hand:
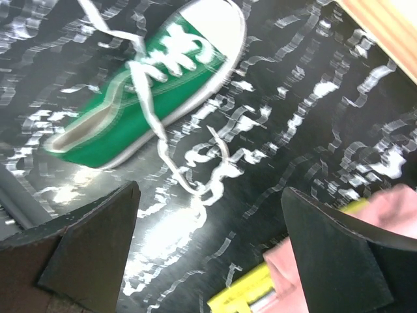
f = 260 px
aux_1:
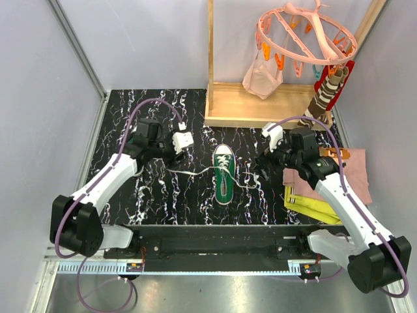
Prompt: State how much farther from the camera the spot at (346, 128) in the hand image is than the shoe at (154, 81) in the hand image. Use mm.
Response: 46

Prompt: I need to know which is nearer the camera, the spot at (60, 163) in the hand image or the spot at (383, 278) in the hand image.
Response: spot at (383, 278) in the hand image

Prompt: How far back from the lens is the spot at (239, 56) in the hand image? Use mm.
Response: 327

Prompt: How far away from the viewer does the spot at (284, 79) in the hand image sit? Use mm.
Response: 324

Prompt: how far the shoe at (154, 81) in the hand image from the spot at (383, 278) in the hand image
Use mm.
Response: 260

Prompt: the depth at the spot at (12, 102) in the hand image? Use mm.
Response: 331

